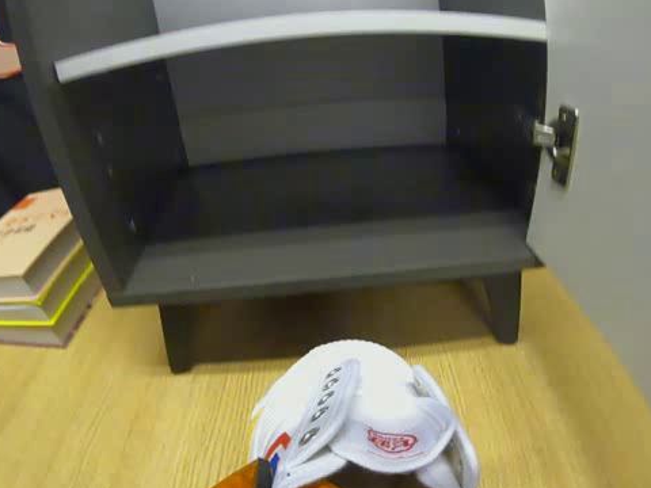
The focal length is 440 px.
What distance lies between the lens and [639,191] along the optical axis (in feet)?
0.648

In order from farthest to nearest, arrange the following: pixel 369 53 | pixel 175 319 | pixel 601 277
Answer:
pixel 369 53 > pixel 175 319 > pixel 601 277

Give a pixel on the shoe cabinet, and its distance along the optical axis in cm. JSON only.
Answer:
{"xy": [292, 240], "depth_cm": 37.5}

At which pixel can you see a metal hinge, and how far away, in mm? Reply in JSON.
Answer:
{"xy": [560, 143], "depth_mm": 268}

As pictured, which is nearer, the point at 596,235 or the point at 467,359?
the point at 596,235

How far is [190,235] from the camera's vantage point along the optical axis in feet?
1.304

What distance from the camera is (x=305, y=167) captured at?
1.766 ft

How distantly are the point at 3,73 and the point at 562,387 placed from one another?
1.061m

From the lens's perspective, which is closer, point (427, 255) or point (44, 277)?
point (427, 255)

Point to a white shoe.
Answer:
[376,427]

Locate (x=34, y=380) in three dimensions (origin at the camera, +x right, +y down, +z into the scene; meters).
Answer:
(-0.317, 0.166, 0.390)

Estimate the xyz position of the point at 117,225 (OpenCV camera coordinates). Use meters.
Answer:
(-0.167, -0.020, 0.332)

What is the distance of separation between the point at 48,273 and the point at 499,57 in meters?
0.529

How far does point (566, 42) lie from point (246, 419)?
16.11 inches

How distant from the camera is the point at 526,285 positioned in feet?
1.604

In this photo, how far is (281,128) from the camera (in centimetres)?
56.4

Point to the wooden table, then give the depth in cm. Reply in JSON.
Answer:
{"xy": [7, 443], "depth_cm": 30.4}

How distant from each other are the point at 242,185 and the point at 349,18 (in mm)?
293

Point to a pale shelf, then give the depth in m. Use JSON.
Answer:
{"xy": [296, 30], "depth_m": 0.249}

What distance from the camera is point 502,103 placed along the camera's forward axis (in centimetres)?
37.0

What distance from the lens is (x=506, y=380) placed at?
361 millimetres

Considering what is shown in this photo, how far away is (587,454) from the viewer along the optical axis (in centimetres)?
27.3
